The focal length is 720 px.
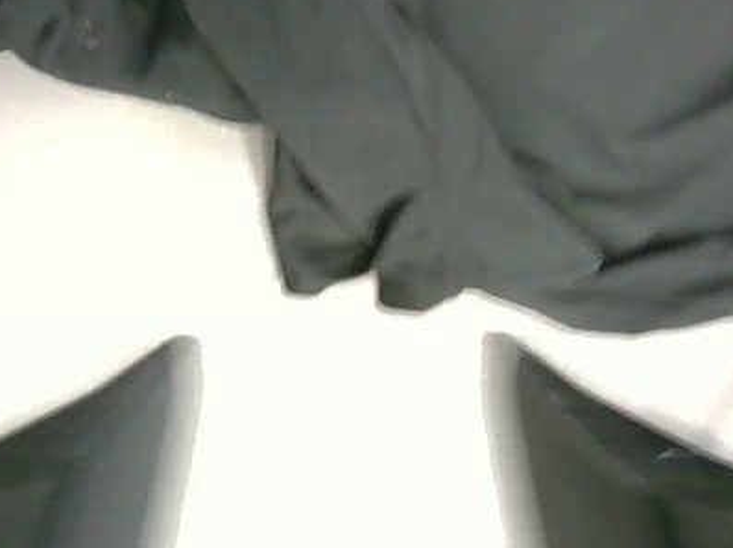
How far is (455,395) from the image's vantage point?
362 millimetres

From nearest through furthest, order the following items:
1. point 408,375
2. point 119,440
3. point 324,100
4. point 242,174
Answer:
point 119,440 → point 324,100 → point 242,174 → point 408,375

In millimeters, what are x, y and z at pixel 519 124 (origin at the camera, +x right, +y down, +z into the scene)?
(59, -58, 279)

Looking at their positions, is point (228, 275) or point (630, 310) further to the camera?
point (630, 310)

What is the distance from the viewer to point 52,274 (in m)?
0.228

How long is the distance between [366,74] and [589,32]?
0.107 metres

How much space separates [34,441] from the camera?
8.9 cm

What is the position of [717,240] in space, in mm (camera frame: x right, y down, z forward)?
(183, -17, 383)

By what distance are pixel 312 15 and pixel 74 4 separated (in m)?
0.062

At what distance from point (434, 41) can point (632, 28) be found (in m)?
0.090

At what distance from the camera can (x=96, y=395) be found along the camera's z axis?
0.107 meters

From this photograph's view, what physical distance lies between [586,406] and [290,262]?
0.555 ft

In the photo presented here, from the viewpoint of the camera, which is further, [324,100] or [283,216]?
[283,216]

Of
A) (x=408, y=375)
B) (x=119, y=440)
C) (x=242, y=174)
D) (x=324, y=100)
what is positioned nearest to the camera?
(x=119, y=440)

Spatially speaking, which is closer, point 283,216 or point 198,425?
point 283,216

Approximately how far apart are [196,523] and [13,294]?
0.479ft

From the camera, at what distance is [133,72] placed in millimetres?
185

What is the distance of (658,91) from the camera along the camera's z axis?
30.2cm

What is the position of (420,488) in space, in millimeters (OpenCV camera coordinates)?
(28, 114, 389)

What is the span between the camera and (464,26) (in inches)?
9.68

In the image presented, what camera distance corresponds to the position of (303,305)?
0.934 ft

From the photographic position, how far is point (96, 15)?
0.572 feet

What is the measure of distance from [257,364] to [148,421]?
18.0 cm
